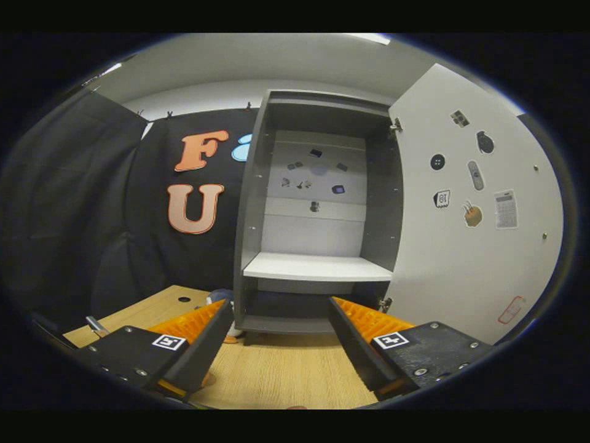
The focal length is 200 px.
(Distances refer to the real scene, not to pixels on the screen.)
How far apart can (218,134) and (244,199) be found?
1.384ft

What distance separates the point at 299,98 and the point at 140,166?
0.569 meters

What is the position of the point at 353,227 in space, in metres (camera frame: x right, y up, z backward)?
(0.094, -0.010, -0.308)

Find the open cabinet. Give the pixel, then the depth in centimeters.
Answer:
(314, 246), 30.9 centimeters

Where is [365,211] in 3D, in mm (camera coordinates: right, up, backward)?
(116, 18, -309)

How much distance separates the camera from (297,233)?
1.016ft

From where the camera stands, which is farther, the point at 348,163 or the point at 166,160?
the point at 166,160

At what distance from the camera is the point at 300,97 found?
0.202 meters

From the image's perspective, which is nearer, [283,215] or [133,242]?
[283,215]

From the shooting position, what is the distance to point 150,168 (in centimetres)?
47.4

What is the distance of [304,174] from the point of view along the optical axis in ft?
1.027

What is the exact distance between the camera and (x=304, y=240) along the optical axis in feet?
1.015

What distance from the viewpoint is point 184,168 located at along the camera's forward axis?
47.6cm

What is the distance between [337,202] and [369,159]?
0.340 feet

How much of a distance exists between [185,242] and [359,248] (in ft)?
1.453

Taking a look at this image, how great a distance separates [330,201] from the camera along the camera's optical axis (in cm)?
31.0

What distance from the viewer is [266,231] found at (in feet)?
1.028
